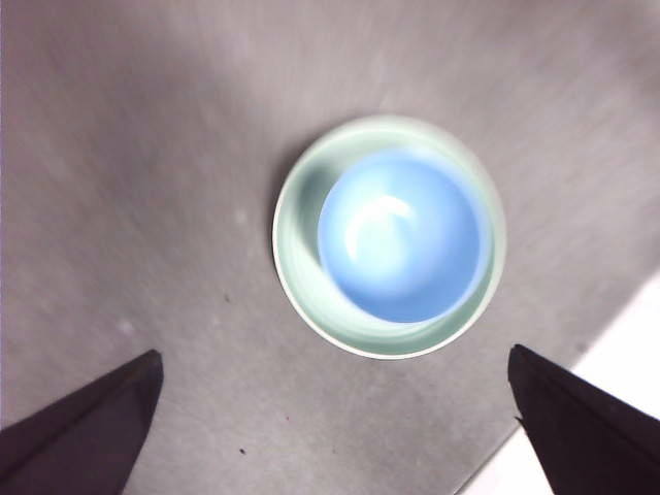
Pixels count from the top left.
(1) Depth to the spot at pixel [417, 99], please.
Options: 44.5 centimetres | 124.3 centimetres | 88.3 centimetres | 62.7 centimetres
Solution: 44.5 centimetres
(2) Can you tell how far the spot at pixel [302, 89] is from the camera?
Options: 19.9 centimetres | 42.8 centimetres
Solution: 42.8 centimetres
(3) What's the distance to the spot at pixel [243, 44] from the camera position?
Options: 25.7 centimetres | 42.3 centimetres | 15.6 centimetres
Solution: 42.3 centimetres
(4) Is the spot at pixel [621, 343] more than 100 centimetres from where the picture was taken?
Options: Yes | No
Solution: No
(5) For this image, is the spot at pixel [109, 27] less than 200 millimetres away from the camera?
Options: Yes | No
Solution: No
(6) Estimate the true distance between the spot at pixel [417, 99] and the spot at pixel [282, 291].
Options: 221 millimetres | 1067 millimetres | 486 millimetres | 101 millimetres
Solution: 221 millimetres
